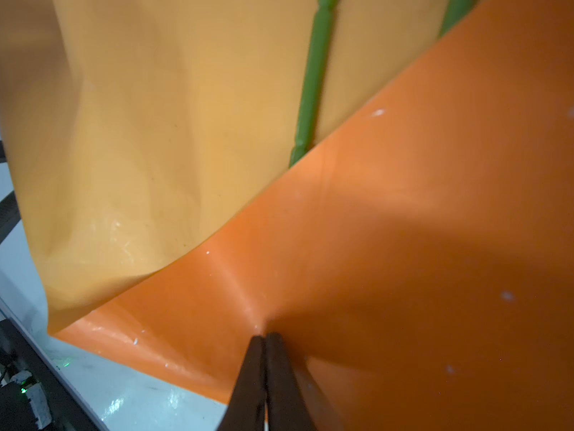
When pixel (x=192, y=300) and pixel (x=217, y=17) are compared by distance to the camera, the closer is pixel (x=217, y=17).
When pixel (x=122, y=92) and pixel (x=178, y=415) are compared by distance to the camera, the closer is pixel (x=122, y=92).
When pixel (x=227, y=21) and pixel (x=99, y=211) are compared by distance to the camera, the closer is pixel (x=227, y=21).
The distance between the lens and pixel (x=361, y=304) is 7.9 cm.
The vector from pixel (x=178, y=415) to pixel (x=227, y=21) has a length of 18.1 cm.
The actual distance between pixel (x=99, y=211) and pixel (x=192, y=300) is close to 6.1 cm.
